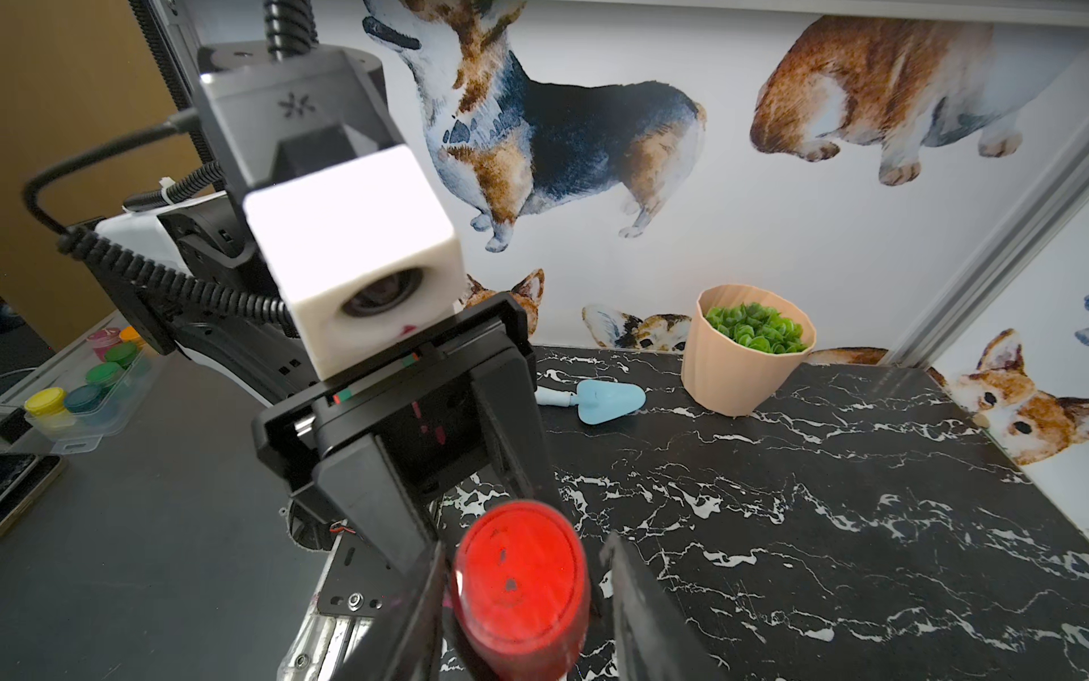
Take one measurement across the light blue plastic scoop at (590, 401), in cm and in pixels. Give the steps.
Physical span ~ 6.0 cm
Endpoints: (590, 379), (590, 424)
Span in the image = 424 - 379 = 45 px
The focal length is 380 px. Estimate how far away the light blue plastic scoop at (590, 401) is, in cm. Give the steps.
Distance = focal length * physical span / span in the image = 380 * 6.0 / 45 = 50.7 cm
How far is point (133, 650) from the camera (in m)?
0.314
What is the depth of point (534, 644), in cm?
7.7
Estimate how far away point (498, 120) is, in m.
0.460
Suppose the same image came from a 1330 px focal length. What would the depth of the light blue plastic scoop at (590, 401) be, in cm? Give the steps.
Distance = focal length * physical span / span in the image = 1330 * 6.0 / 45 = 177.3 cm
